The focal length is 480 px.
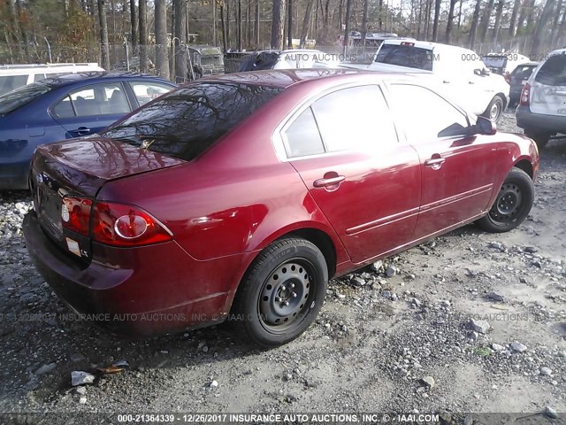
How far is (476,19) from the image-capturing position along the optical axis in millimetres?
35781

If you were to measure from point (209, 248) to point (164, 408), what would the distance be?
0.90 meters

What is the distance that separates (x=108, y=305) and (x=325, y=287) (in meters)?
1.43

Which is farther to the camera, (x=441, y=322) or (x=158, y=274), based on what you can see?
(x=441, y=322)

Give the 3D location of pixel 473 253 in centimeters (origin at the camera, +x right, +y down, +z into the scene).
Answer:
(181, 39, 458)

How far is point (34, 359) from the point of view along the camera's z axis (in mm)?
2943

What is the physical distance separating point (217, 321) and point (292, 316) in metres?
0.58

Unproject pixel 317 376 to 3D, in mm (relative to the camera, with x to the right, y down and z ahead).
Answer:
(207, 973, 2854)

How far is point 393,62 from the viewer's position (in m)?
11.5

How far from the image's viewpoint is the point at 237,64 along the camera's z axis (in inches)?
887

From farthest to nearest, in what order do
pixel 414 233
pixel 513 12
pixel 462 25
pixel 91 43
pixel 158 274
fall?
1. pixel 462 25
2. pixel 513 12
3. pixel 91 43
4. pixel 414 233
5. pixel 158 274

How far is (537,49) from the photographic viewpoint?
2978 centimetres

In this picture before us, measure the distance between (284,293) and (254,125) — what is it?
1.07m

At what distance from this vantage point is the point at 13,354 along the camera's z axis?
2.98m

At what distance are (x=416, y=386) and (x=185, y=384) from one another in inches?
52.6

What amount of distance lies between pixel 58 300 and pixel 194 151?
172 cm

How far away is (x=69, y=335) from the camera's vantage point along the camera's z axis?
3.18 metres

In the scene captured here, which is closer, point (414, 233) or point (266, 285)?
point (266, 285)

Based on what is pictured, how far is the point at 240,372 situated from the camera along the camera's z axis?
2887 mm

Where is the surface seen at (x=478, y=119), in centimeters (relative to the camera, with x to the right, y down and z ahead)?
(176, -84, 433)

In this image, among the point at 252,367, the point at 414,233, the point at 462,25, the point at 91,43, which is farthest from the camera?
the point at 462,25

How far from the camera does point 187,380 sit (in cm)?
280

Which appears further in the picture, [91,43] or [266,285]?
[91,43]
